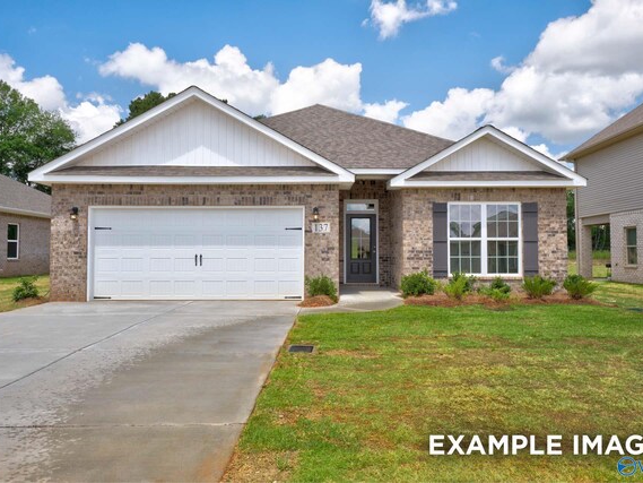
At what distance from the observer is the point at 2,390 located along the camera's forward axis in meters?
4.82

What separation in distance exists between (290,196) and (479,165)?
17.4 ft

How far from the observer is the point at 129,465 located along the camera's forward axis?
10.4ft

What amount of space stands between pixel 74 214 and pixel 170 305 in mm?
3494

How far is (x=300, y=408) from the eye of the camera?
4133mm

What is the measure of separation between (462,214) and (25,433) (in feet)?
35.4

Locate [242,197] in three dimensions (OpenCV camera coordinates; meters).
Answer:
(-2.00, -1.12, 11.71)

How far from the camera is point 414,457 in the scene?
3.18m

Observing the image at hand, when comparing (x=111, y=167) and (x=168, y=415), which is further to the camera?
(x=111, y=167)

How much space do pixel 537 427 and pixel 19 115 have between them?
52494mm

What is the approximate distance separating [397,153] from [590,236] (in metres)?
13.5

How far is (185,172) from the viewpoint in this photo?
38.2 feet

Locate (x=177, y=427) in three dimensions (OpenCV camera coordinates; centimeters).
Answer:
(-118, 153, 382)

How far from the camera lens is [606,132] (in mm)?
19801

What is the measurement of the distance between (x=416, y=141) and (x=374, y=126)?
6.65 feet

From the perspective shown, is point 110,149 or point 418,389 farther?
point 110,149

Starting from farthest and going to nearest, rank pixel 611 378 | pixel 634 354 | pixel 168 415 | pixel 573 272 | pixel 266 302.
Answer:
1. pixel 573 272
2. pixel 266 302
3. pixel 634 354
4. pixel 611 378
5. pixel 168 415

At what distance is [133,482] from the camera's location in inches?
116

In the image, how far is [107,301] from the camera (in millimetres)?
11691

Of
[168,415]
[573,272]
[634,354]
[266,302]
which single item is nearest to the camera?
[168,415]

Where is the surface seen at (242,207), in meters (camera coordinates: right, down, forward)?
(-2.01, -0.87, 11.78)

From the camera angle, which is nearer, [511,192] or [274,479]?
[274,479]

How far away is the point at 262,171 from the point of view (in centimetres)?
1172
